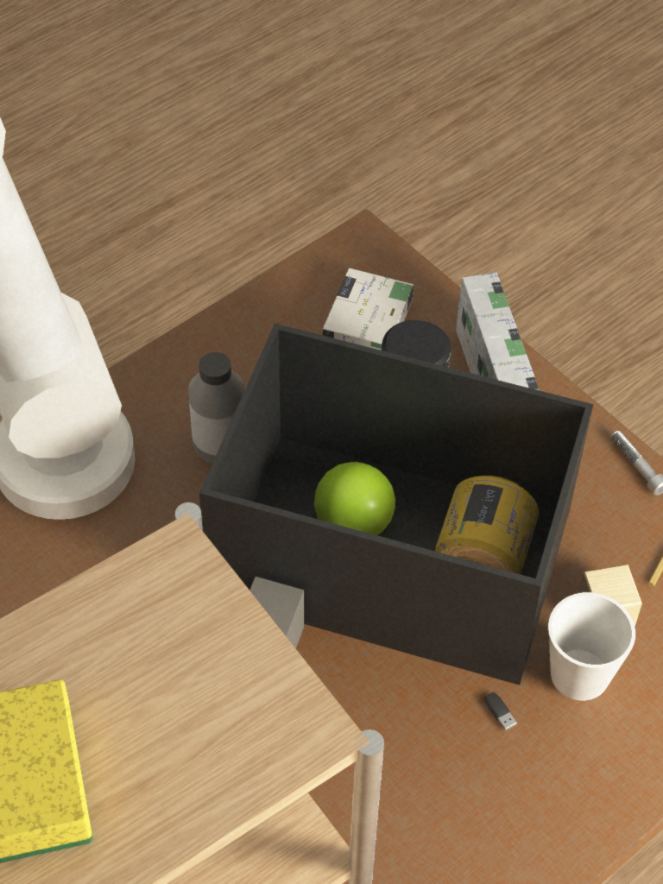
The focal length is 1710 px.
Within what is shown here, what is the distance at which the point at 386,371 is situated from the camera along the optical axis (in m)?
1.571

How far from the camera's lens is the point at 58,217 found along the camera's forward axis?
3.061m

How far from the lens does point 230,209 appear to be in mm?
3078

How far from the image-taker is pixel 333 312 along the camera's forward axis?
1774 millimetres

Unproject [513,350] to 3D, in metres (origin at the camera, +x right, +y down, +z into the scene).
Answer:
(0.177, -0.089, 1.673)

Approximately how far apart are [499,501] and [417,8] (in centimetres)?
206.4

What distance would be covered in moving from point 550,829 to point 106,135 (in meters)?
2.035

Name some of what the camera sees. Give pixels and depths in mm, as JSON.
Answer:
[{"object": "bottle", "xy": [212, 403], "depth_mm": 1617}, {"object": "jar", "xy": [489, 523], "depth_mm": 1551}]

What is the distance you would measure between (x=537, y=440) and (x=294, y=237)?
4.998ft

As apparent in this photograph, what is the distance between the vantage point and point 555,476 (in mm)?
1615

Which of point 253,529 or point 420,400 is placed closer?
point 253,529

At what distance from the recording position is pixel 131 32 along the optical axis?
11.018 ft

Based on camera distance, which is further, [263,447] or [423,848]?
[263,447]

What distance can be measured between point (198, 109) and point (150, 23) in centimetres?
26.5

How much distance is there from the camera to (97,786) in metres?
1.054

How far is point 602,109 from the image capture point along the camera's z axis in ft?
10.655

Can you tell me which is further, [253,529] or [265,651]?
[253,529]

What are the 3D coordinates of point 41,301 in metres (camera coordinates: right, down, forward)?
(-0.245, -0.119, 1.447)
